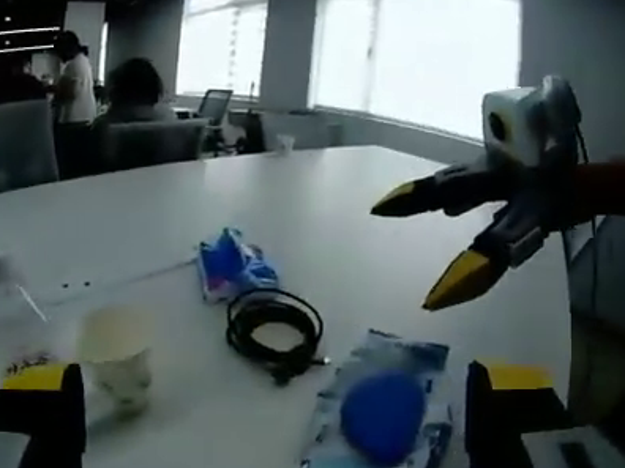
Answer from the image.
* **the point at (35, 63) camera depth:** 367 cm.
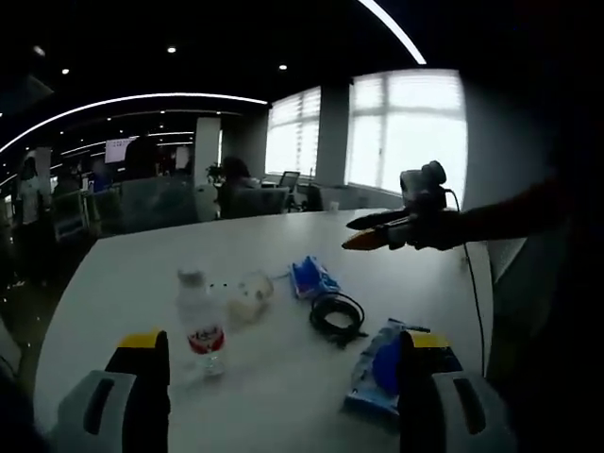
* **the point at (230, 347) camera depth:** 30 cm.
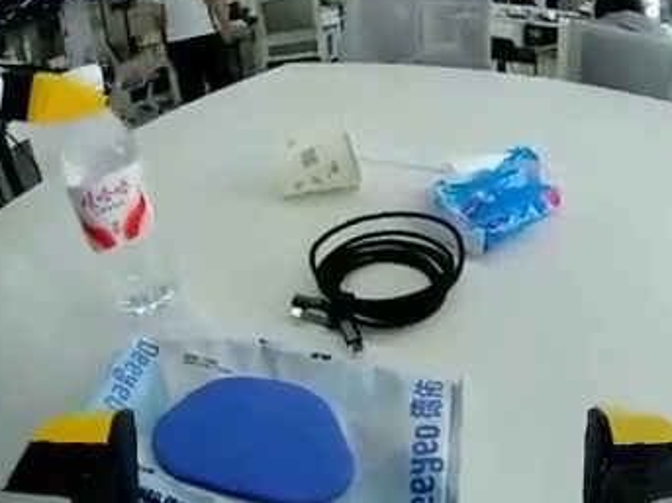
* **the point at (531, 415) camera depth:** 21 cm.
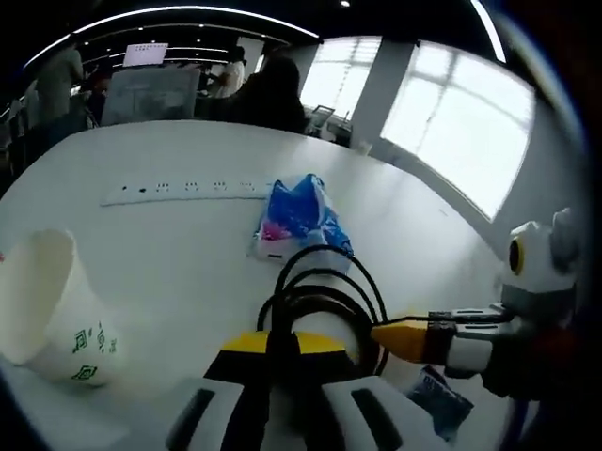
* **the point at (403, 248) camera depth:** 29 cm.
